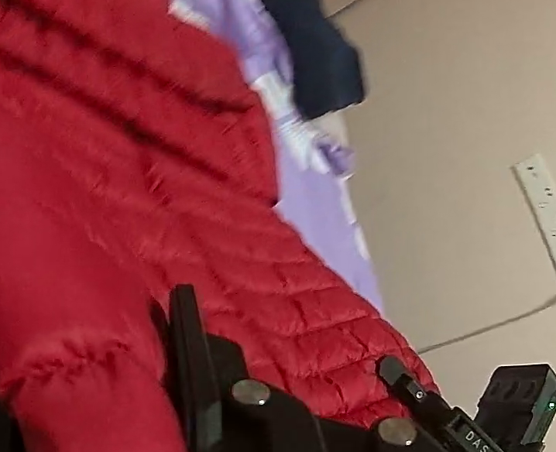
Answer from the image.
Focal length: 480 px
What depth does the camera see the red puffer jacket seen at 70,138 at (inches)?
11.1 inches

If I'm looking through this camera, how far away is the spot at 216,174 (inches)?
16.8 inches

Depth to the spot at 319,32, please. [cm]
79.4 centimetres

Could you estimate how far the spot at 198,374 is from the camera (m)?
0.089 metres

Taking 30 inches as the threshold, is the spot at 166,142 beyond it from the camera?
No

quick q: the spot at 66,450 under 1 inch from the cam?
No

